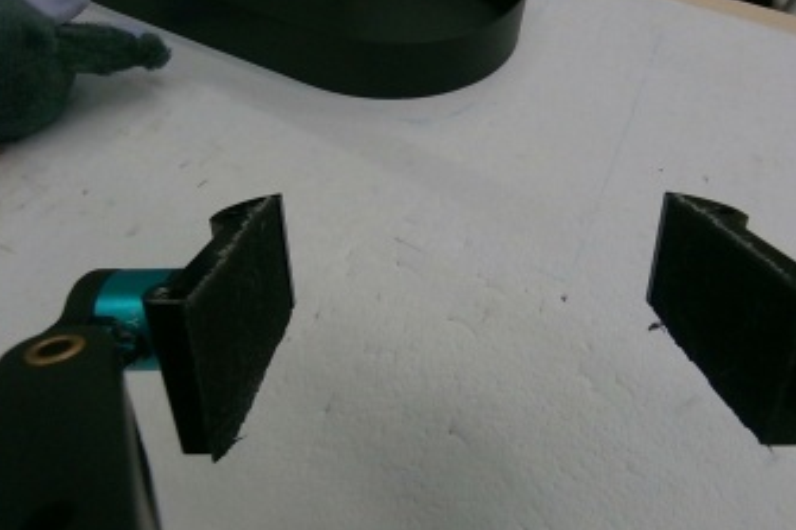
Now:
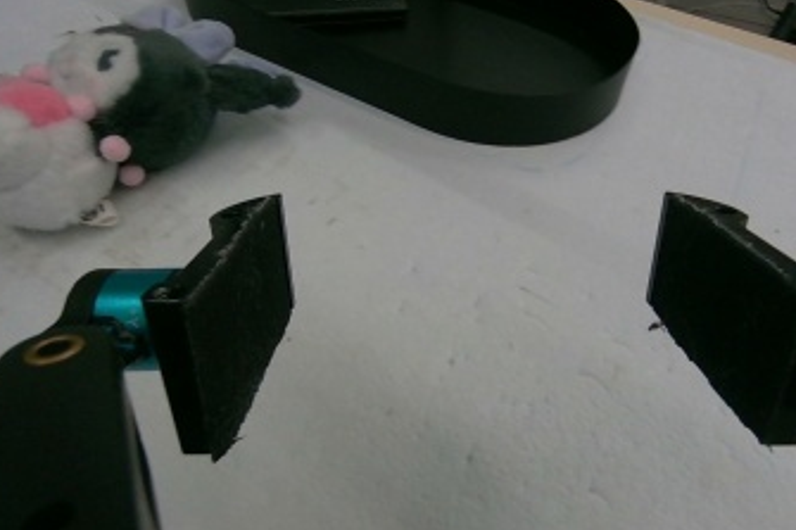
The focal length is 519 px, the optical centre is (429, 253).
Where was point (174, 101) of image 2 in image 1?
[14, 61]
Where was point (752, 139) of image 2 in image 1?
[645, 81]
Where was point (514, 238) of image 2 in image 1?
[393, 191]
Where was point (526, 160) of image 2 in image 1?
[413, 112]
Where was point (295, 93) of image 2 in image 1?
[164, 52]
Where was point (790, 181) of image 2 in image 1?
[678, 121]
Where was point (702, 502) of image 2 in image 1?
[560, 436]
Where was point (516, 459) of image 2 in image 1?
[375, 408]
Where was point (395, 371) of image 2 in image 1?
hidden
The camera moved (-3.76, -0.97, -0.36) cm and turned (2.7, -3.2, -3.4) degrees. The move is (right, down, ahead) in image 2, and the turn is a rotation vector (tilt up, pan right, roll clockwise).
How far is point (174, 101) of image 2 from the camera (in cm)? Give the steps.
In image 1: (14, 61)
Lens distortion: small
Without the rotation = (14, 61) rotated by (-2.7, 3.2, 3.4) degrees = (76, 74)
Disparity in x = 76 − 174 = -98 px
Pixels from centre = 76 − 429 = -353 px
Depth = (focal length × move right − pixels from centre × move ahead) / disparity = (519 × (-3.76) − (-353) × (-0.36)) / (-98) = (-1951.44 − 127.08) / (-98) = -2078.52 / (-98) = 21.2 cm
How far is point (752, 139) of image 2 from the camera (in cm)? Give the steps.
In image 1: (645, 81)
Lens distortion: small
Without the rotation = (645, 81) rotated by (-2.7, 3.2, 3.4) degrees = (686, 118)
Disparity in x = 686 − 752 = -66 px
Pixels from centre = 686 − 429 = 257 px
Depth = (focal length × move right − pixels from centre × move ahead) / disparity = (519 × (-3.76) − 257 × (-0.36)) / (-66) = (-1951.44 − (-92.52)) / (-66) = -1858.92 / (-66) = 28.2 cm
